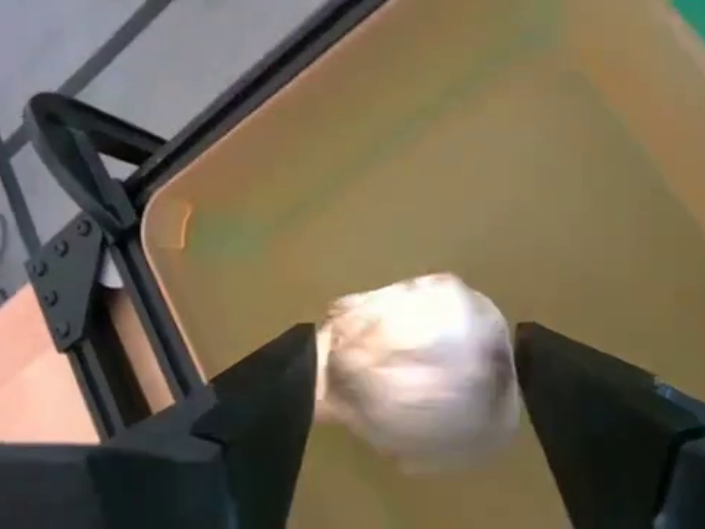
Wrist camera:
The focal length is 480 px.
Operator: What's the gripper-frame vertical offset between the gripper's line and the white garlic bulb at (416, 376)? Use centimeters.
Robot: 0.9 centimeters down
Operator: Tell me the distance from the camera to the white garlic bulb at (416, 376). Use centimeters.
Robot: 11.7 centimeters
